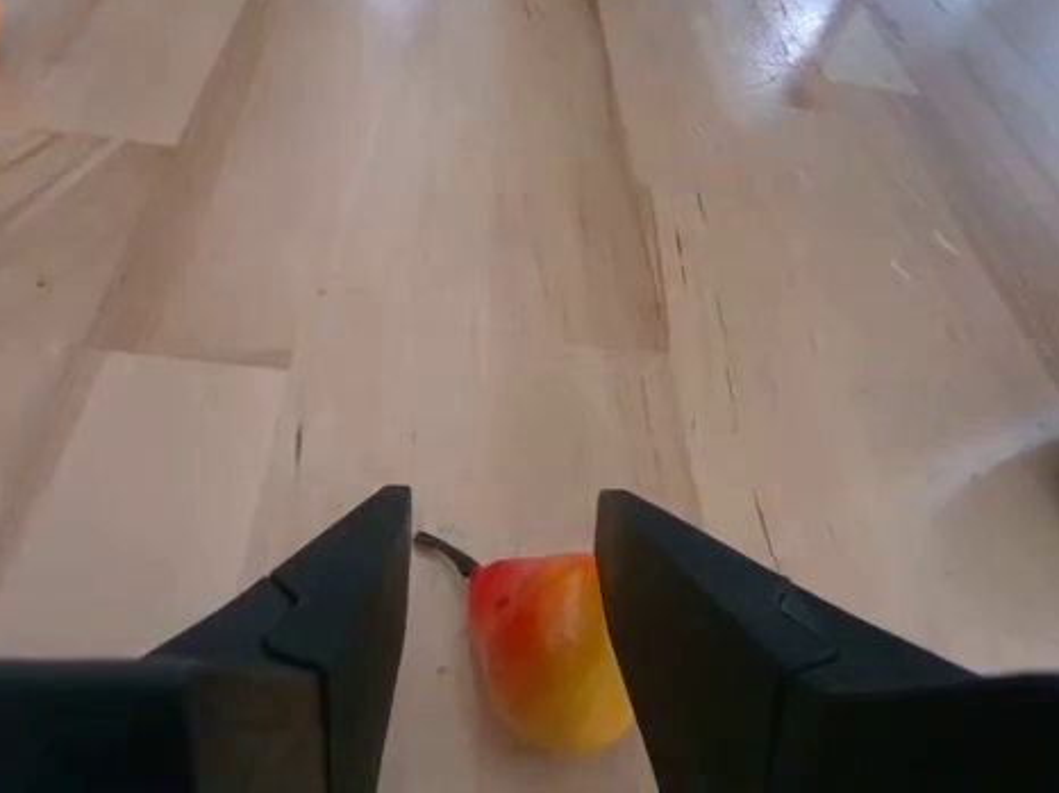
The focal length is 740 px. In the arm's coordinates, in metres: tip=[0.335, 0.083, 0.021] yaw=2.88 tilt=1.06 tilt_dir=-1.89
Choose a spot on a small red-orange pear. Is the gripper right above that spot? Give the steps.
Small red-orange pear: at (548, 644)
Going straight down, the gripper lands at: (496, 575)
Error right in the image ≈ 0.007 m
Error up in the image ≈ -0.014 m
Image right, in the arm's axes = (cos(yaw), sin(yaw)) = (cos(2.88), sin(2.88)) = (-0.966, 0.259)
Image up, in the arm's axes = (-sin(yaw), cos(yaw)) = (-0.259, -0.966)
Move = error right × image right + error up × image up = 0.007 × (-0.966, 0.259) + (-0.014) × (-0.259, -0.966) = (-0.003, 0.015) m
Goal = tip + move = (0.335, 0.083) + (-0.003, 0.015) = (0.332, 0.098) m
Length of the move = √((-0.003)² + 0.015²) = 0.015 m
Lined up (within 0.02 m)? 0.015 < 0.02, so yes
